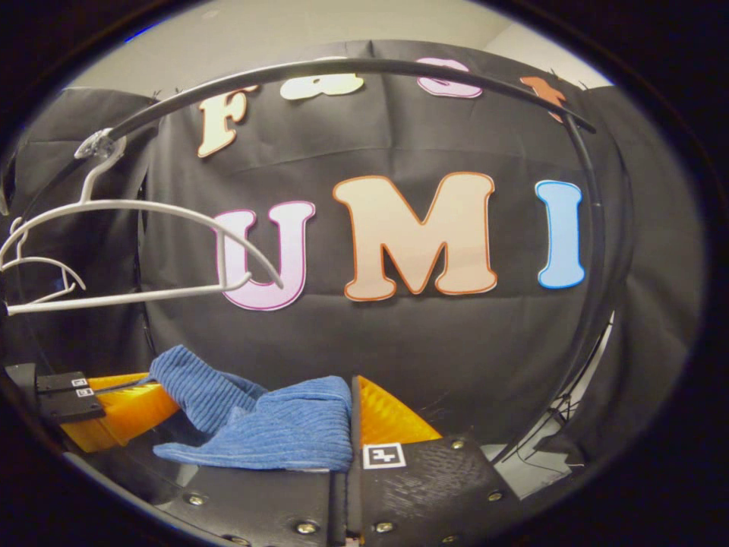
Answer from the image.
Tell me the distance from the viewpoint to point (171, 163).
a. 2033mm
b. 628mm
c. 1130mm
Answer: b.
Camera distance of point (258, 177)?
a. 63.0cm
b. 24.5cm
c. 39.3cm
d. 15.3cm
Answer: a.
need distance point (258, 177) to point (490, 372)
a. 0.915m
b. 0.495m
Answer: a.
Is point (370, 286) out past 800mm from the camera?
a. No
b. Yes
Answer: a.
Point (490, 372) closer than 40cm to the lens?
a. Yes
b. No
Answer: b.
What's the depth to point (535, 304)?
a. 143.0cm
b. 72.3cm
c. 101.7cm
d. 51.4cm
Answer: d.
